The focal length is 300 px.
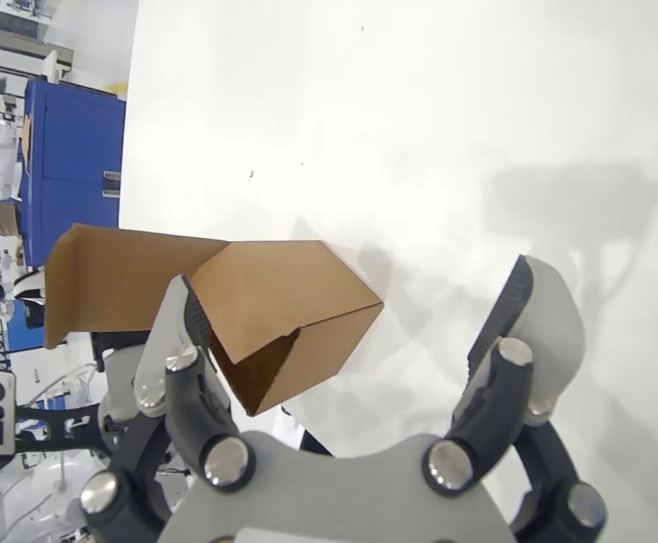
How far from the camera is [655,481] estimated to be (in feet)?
0.41

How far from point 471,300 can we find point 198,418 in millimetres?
157

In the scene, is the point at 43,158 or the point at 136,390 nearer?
the point at 136,390

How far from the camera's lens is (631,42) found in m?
0.12

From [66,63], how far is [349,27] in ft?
22.17

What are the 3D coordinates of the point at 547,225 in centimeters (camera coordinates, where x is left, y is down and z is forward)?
(-11.2, -2.3, 14.9)

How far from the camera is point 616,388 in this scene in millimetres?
134

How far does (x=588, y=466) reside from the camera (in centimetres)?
14.3

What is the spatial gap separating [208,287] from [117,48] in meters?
4.37

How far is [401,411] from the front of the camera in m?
0.21

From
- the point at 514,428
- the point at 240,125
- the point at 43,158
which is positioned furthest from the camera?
the point at 43,158

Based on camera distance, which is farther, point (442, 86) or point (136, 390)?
point (442, 86)

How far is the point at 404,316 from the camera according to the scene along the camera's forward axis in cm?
20.6

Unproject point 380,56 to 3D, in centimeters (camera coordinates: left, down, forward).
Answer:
(-3.8, -15.2, 20.6)

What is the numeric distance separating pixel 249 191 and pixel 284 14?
6.69 inches

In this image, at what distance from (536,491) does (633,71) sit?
0.573 feet

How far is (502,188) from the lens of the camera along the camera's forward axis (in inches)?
6.36

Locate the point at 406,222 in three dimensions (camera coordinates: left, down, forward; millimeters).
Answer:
(-55, -33, 201)

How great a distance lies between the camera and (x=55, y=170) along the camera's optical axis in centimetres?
98.2

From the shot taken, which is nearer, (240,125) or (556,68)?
(556,68)

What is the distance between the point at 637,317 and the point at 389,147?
162mm

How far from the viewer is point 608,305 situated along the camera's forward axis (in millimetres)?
135

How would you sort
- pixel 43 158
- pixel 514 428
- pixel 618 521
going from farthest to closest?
pixel 43 158
pixel 618 521
pixel 514 428
